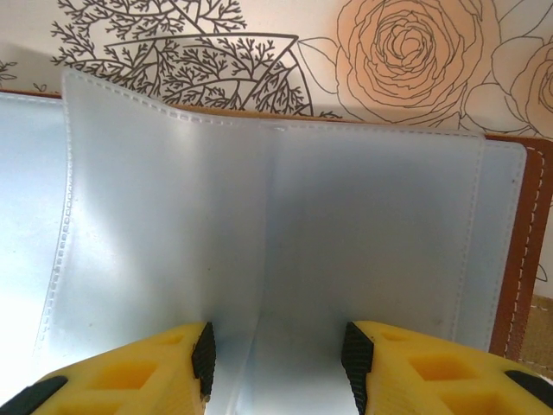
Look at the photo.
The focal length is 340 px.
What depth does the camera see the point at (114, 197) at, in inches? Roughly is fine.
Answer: About 3 inches from the camera.
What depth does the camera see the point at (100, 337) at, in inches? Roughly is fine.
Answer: About 4 inches from the camera.
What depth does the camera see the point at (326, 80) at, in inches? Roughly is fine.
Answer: About 3 inches from the camera.
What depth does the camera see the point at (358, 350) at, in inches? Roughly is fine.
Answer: About 3 inches from the camera.
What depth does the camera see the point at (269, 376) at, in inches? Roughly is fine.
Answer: About 4 inches from the camera.
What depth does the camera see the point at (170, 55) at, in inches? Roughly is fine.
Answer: About 3 inches from the camera.
